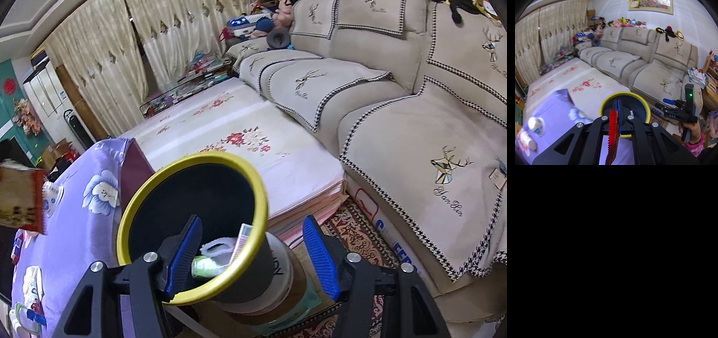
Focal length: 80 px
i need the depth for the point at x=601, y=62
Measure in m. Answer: 1.22 m
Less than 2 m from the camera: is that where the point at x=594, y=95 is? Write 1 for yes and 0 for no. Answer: 1
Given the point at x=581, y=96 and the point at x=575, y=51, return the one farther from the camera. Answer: The point at x=575, y=51
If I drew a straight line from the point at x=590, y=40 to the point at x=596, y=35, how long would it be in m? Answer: 0.23 m
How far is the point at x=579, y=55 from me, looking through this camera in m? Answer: 1.73 m
